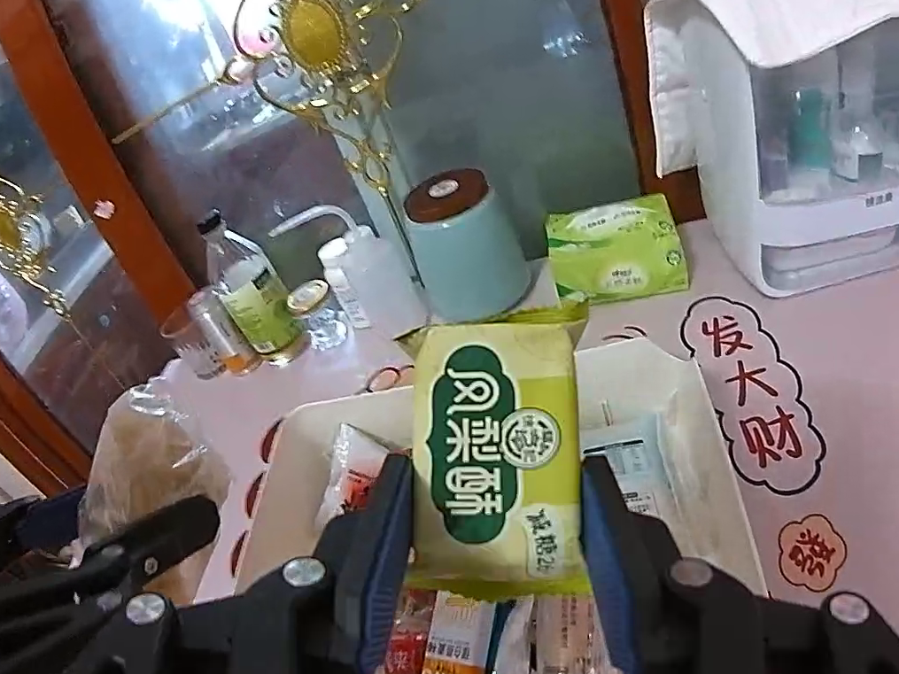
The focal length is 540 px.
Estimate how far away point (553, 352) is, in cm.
11.6
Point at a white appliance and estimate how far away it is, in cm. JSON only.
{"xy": [805, 75], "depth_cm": 33.0}
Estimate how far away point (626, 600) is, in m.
0.07
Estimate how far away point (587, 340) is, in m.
0.49
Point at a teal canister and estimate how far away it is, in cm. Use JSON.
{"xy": [476, 272], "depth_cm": 52.2}
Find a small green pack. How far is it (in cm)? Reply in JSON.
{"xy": [614, 251], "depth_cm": 48.8}
